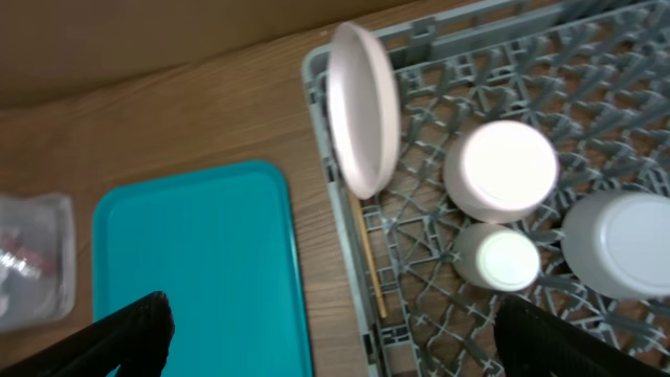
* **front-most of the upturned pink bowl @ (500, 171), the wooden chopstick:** upturned pink bowl
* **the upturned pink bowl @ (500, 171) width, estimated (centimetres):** 11.5
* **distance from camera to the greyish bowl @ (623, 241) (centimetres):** 32.6
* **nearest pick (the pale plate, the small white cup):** small white cup
